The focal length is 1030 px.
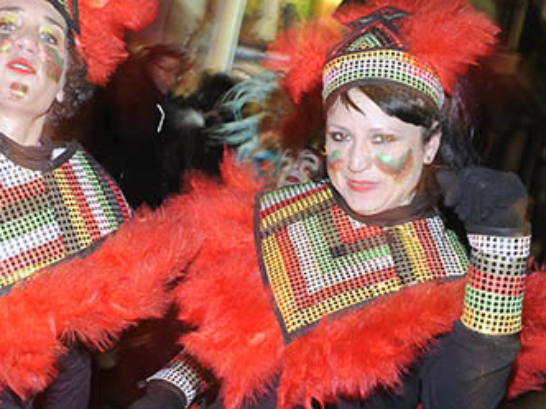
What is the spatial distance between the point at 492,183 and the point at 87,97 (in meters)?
1.00

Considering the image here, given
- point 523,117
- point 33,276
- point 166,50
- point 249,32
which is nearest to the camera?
point 33,276

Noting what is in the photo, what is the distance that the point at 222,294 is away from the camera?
2.44m

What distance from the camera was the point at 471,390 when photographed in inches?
88.0

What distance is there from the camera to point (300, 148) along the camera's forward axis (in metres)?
3.89

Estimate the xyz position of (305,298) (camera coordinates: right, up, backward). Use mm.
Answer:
(73, -218, -2387)

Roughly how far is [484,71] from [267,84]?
14.0 ft

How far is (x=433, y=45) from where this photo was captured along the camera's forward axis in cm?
246

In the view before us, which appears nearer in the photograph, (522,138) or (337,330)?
(337,330)

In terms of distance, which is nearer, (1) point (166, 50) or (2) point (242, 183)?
(2) point (242, 183)

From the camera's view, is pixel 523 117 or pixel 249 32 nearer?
pixel 249 32

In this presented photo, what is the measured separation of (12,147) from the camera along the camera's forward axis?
7.38ft

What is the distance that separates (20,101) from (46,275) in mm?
405

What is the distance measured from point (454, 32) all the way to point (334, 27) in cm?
35

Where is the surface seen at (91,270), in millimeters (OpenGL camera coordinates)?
(-399, -143, -2222)

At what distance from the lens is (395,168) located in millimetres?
2445

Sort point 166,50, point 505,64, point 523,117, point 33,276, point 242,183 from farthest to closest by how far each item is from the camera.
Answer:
point 523,117, point 505,64, point 166,50, point 242,183, point 33,276

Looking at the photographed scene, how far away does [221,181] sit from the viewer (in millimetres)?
2949

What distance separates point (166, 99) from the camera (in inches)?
284

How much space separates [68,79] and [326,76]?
2.04ft

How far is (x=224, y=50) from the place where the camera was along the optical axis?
13.5 metres

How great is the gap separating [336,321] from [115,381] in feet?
14.1

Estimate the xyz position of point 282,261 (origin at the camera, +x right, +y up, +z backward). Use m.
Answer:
(0.02, -0.14, -2.45)
